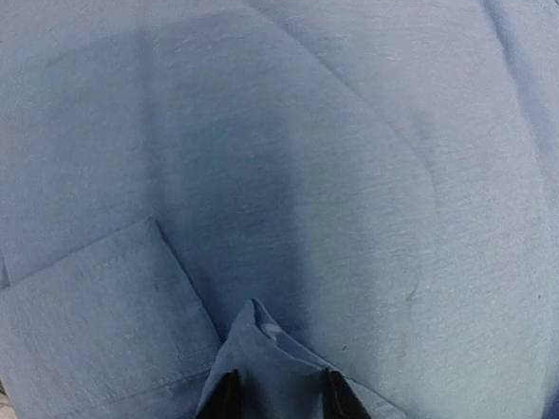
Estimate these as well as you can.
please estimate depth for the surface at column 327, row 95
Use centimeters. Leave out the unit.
11.5
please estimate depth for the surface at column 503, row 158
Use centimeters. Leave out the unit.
11.7
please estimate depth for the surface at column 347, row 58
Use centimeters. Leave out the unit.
11.6
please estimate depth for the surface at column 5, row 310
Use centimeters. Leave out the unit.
9.7
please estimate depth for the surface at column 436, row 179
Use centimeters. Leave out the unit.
11.6
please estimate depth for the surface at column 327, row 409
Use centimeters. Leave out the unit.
8.1
